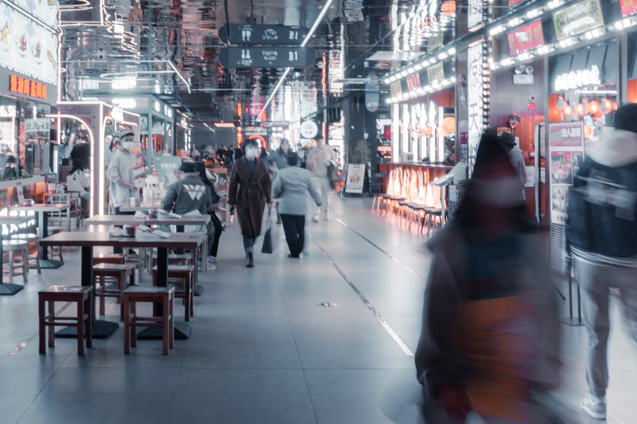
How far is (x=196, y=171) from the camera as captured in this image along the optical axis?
36.0ft

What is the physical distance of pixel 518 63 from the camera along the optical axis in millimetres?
17802

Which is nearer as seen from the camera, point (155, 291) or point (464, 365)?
point (464, 365)

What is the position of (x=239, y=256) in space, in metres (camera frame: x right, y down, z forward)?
(-1.33, 0.75, 14.16)

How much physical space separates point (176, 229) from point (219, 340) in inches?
124

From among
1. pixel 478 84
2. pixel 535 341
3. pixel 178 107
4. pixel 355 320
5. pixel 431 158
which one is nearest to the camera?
pixel 535 341

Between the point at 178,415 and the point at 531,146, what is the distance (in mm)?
14499

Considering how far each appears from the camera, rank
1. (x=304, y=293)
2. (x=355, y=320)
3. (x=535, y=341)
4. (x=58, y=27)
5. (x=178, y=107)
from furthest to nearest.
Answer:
(x=178, y=107), (x=58, y=27), (x=304, y=293), (x=355, y=320), (x=535, y=341)

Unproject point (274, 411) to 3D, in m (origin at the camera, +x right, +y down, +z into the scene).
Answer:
(-0.28, 1.26, 5.29)

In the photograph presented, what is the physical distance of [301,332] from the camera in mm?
7758

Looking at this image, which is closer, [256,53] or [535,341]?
[535,341]

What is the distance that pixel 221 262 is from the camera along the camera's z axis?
43.2 ft

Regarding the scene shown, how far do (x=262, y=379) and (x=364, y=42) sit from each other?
15958mm

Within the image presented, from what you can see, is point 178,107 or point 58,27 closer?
point 58,27

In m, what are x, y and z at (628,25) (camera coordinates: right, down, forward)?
(4.55, -2.73, 12.56)

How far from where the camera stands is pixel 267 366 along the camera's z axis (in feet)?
21.2

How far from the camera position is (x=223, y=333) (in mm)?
7766

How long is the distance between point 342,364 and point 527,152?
12.0m

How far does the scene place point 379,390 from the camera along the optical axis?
5.80 metres

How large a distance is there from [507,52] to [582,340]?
11776mm

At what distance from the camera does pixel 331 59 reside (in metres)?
24.4

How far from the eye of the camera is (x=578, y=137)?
820 cm

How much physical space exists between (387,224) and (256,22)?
554 centimetres
